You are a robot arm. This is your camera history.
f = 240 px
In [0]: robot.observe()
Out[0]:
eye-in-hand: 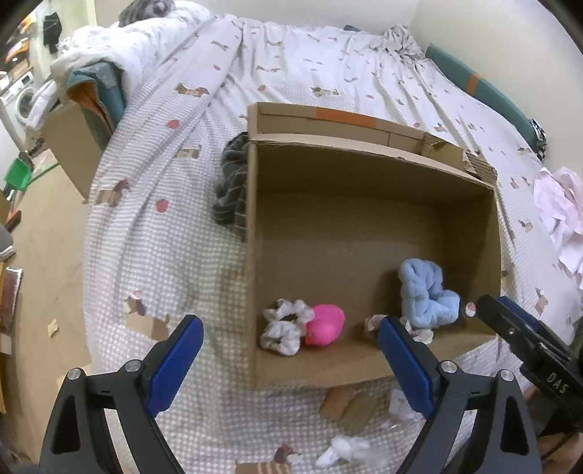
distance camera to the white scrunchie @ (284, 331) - 21.5 centimeters
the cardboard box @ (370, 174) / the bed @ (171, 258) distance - 24.6 centimeters
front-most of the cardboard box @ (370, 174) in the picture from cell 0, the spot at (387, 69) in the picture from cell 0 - the cardboard box @ (370, 174) in the picture from cell 0
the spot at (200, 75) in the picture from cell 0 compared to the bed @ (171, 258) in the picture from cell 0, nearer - the bed @ (171, 258) in the picture from cell 0
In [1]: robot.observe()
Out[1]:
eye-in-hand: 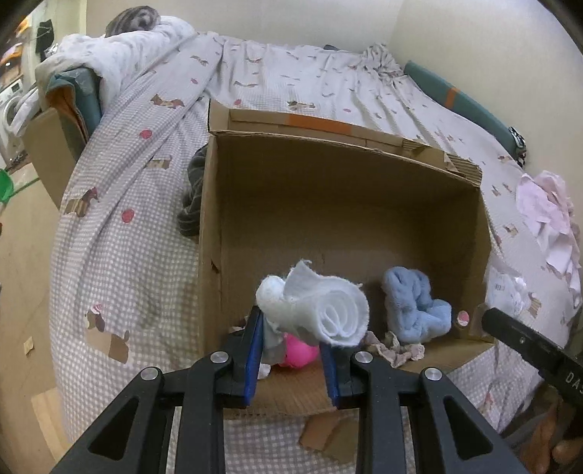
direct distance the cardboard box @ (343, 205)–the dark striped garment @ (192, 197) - 18.3 centimeters
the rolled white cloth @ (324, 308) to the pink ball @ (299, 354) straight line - 13.2 centimeters
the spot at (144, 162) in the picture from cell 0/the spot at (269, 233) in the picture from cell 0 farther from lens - the spot at (144, 162) in the picture from cell 0
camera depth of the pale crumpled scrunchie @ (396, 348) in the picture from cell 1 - 19.4 centimeters
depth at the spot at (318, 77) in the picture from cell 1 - 79.1 centimeters
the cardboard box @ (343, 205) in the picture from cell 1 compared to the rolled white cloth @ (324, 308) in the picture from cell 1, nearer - the rolled white cloth
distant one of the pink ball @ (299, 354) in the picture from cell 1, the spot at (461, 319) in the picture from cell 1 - the spot at (461, 319) in the picture from cell 1
